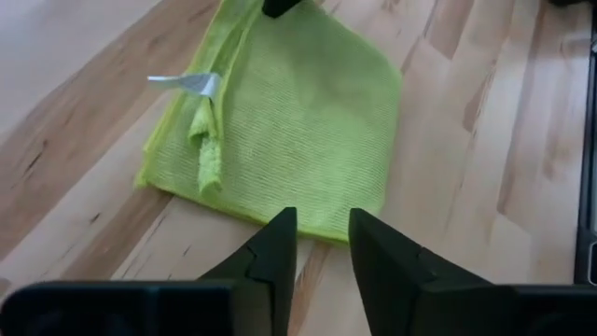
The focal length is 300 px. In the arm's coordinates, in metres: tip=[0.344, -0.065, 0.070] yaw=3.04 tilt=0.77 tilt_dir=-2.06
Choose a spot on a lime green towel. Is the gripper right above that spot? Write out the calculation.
Lime green towel: at (256, 152)
Spot straight below the gripper: (271, 246)
Offset right in the picture ≈ -0.013 m
Offset up in the picture ≈ 0.058 m
Picture right, in the arm's axes = (cos(yaw), sin(yaw)) = (cos(3.04), sin(3.04)) = (-0.995, 0.101)
Picture up, in the arm's axes = (-sin(yaw), cos(yaw)) = (-0.101, -0.995)
Move = offset right × picture right + offset up × picture up = -0.013 × (-0.995, 0.101) + 0.058 × (-0.101, -0.995) = (0.007, -0.059) m
Target = tip + move = (0.344, -0.065) + (0.007, -0.059) = (0.351, -0.124) m
Distance to move = √(0.007² + (-0.059)²) = 0.059 m
Lined up (within 0.02 m)? 0.059 ≥ 0.02, so no
